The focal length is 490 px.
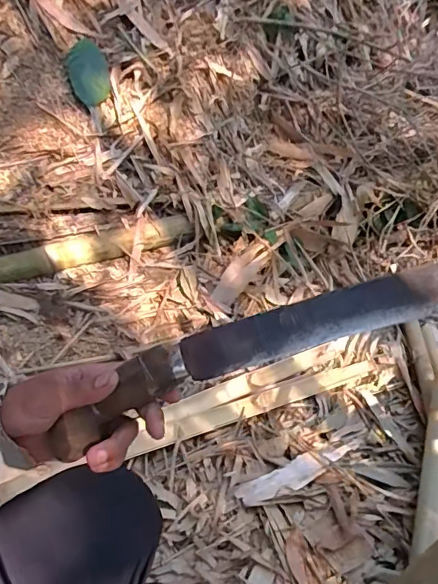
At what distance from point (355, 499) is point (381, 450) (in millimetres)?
139

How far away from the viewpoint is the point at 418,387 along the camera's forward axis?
3.689 feet

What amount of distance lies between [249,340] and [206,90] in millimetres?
1179

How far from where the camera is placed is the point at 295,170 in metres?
1.417

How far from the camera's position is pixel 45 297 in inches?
44.30

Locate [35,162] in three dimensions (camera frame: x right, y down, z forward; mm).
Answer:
(-442, -309, 1206)

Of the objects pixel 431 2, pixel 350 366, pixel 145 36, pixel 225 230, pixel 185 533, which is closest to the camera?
pixel 185 533

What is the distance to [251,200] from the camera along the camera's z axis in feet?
4.274

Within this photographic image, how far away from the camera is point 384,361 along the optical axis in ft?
3.872

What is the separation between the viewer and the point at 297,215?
4.317 feet

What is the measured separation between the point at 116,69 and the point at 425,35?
1.235 meters

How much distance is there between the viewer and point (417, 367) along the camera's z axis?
3.759 ft

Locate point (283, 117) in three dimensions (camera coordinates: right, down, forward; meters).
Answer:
(0.189, -0.510, 1.501)

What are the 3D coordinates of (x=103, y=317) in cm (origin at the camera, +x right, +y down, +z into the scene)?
(-27.2, 6.1, 115.0)

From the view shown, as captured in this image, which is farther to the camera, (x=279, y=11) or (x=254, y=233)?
(x=279, y=11)

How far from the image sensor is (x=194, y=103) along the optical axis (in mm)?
1377

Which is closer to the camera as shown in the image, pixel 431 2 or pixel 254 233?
pixel 254 233

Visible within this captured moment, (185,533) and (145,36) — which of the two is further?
(145,36)

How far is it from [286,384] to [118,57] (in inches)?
38.68

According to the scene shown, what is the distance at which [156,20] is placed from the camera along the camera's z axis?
58.43 inches

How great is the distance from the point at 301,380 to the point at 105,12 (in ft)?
3.750

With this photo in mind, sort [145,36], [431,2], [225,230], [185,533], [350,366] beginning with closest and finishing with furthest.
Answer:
[185,533], [350,366], [225,230], [145,36], [431,2]

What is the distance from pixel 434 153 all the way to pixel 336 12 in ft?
2.262
